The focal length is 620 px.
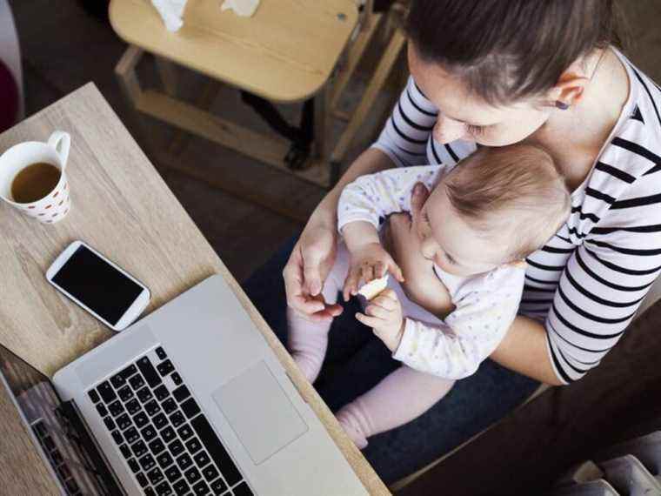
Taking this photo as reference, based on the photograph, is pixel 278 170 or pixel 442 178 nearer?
pixel 442 178

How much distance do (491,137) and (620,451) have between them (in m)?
0.90

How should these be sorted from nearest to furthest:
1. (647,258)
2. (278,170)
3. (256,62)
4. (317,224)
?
(647,258) < (317,224) < (256,62) < (278,170)

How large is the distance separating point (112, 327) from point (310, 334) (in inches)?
13.6

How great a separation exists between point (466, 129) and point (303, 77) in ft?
1.93

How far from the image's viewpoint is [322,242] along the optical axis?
1.04m

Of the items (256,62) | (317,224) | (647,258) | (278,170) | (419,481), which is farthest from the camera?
(278,170)

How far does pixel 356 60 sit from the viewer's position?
1762 millimetres

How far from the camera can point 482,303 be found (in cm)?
95

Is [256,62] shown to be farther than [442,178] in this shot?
Yes

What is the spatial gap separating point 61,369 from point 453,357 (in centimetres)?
57

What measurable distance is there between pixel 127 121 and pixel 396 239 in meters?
1.23

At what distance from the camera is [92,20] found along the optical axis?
207 centimetres

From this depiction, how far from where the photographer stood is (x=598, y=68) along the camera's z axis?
33.3 inches

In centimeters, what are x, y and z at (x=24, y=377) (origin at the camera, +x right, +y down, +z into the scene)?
(-41, 17, 82)

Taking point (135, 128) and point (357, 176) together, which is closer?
point (357, 176)

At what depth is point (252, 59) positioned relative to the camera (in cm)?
133

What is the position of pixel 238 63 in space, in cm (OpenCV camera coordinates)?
(-20, -40, 132)

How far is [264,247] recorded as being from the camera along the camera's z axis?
1851mm

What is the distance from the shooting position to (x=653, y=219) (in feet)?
2.70

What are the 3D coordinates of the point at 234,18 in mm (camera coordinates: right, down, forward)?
(-212, -506, 1360)

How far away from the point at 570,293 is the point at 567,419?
0.86 m

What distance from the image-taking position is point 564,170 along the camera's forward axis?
88cm
